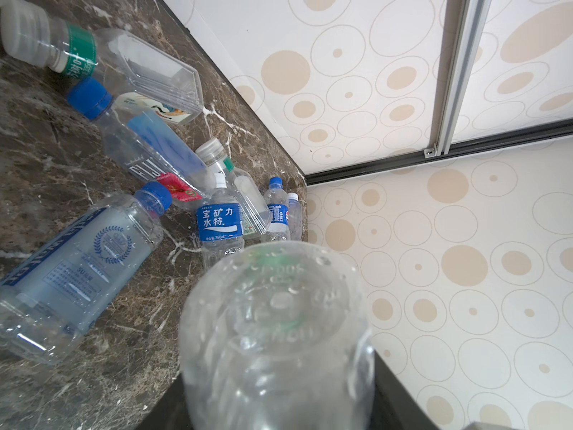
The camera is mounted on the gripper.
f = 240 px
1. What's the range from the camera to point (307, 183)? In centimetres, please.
91.8 cm.
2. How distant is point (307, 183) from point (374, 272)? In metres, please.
0.378 m.
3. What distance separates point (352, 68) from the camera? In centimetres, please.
50.2 cm.
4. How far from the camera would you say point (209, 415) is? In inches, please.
2.6 in.
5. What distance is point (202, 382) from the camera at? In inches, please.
2.7 in.
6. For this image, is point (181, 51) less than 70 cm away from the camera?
Yes.
